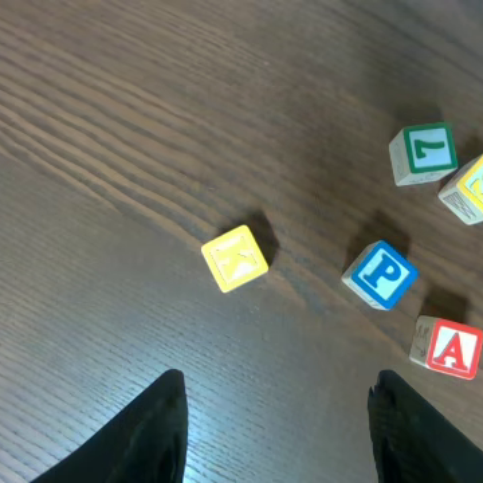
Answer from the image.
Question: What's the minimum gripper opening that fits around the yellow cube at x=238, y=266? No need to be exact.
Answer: Roughly 0.03m.

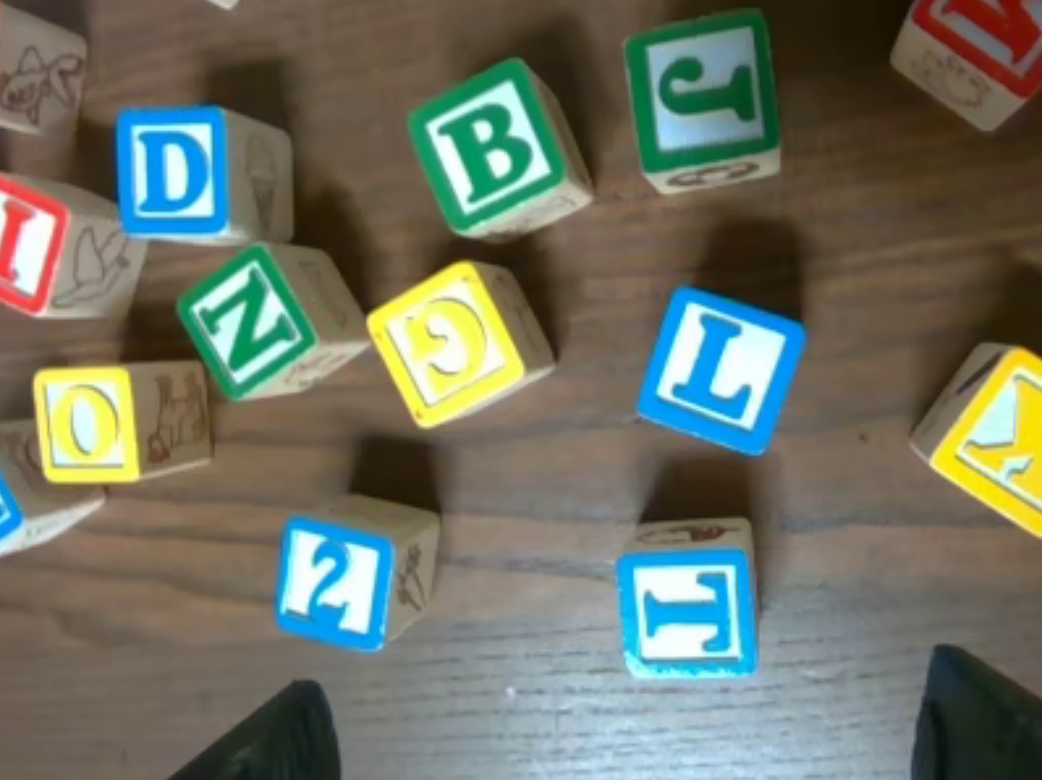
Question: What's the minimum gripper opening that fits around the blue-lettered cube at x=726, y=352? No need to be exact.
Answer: Roughly 0.03m.

